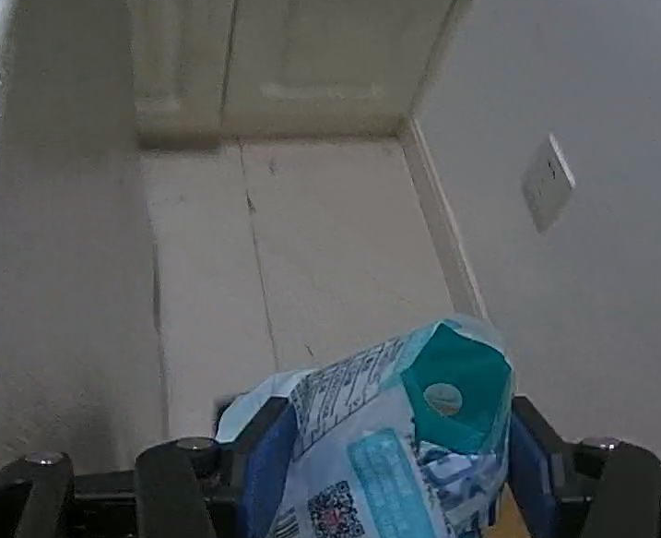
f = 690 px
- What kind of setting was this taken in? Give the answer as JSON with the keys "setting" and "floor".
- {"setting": "indoors, in a narrow space between walls with a paneled door or cabinet front at the far end", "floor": "pale, with dark seam lines"}
- closer one? the surface at <295, 124> / the surface at <242, 61>
- the surface at <242, 61>
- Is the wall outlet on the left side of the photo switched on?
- The wall outlet is on the right side of the photo, not the left, and nothing shows whether it is live.
- How do the crumpled blue-and-white plastic wrapper at <382, 484> and the socket at <547, 180> compare, which is closer to the camera?
- the crumpled blue-and-white plastic wrapper
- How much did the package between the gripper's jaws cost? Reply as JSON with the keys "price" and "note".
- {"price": null, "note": "The photo doesn't show what the package cost, so I can't tell."}
